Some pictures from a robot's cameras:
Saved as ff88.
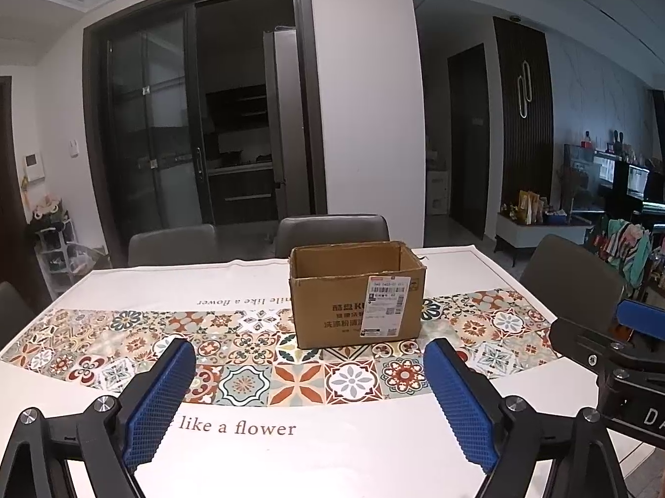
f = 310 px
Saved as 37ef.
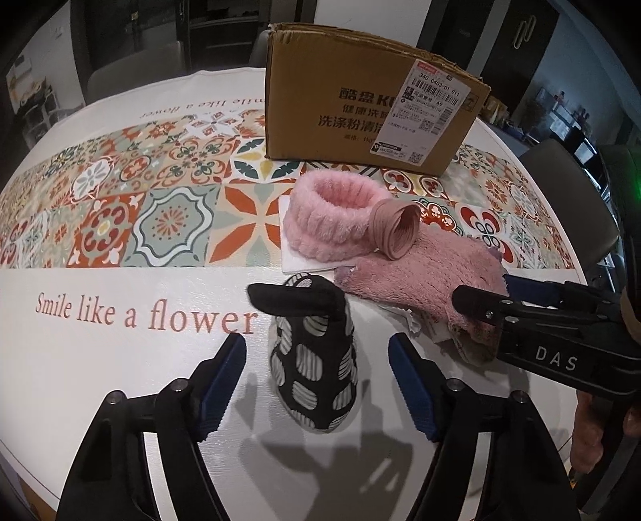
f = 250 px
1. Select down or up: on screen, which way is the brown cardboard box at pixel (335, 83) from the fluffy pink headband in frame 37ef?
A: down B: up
B
